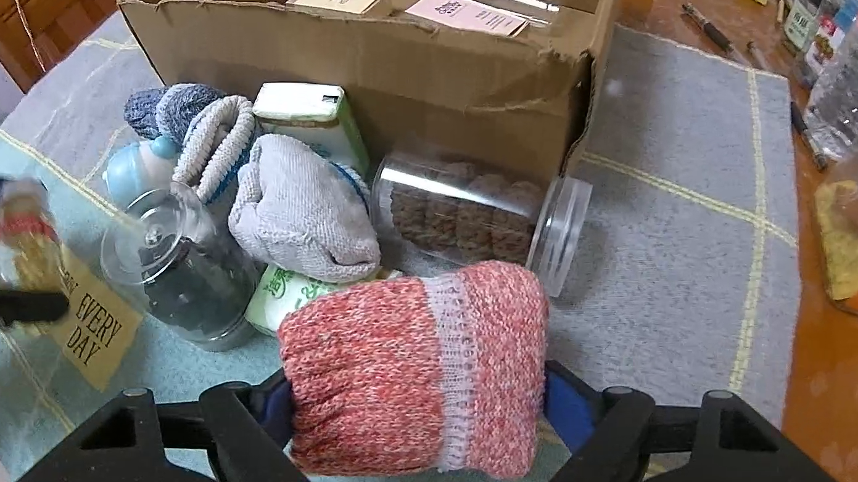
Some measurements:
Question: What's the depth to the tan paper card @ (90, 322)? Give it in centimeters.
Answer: Approximately 22cm

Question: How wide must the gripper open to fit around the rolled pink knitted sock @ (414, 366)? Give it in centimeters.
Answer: Approximately 7cm

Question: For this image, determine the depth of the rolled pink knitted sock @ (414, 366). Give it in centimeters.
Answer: Approximately 12cm

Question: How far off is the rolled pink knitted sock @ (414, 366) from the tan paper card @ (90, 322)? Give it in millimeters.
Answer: Approximately 228mm

